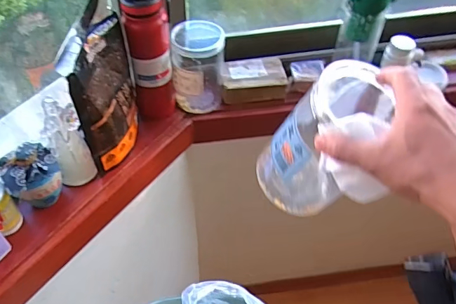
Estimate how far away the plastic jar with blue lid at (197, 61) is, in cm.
81.7
